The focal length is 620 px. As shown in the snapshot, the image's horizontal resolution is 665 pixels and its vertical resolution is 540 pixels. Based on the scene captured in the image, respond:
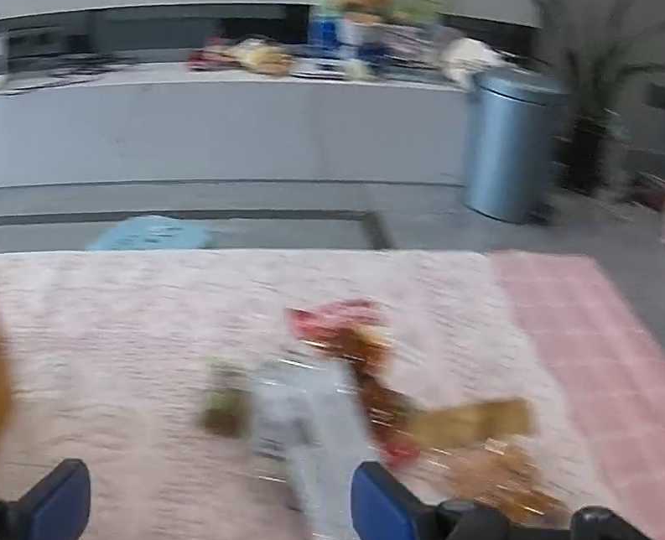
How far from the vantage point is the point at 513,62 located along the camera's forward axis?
6.398ft

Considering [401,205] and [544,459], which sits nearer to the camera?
[544,459]

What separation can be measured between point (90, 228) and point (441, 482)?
4.466 ft

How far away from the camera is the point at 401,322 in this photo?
56.5 cm

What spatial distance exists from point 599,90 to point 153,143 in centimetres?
143.2

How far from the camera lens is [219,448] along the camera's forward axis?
0.415m

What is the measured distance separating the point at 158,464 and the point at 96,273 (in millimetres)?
263

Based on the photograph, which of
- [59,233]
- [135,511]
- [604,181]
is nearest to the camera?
[135,511]

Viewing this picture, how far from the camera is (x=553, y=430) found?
45.8cm

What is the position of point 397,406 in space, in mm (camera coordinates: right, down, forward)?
(47, 94, 430)

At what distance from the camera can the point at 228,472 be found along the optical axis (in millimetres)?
398

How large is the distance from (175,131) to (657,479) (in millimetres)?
1573

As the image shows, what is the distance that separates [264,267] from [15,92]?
1.361m

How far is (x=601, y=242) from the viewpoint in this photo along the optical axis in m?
1.703

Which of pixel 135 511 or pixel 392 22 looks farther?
pixel 392 22

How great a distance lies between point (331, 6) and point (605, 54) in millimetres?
932

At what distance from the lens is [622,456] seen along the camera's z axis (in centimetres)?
43.9

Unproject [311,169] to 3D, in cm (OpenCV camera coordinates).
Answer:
(-5.8, -29.5, 184.3)

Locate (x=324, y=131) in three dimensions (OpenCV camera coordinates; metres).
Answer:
(-0.015, -0.399, 1.785)

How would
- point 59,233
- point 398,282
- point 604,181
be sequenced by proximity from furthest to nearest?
1. point 604,181
2. point 59,233
3. point 398,282

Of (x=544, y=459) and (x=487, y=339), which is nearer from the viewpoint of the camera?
(x=544, y=459)

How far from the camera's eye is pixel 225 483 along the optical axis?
0.389 meters

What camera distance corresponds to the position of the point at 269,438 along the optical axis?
14.77 inches
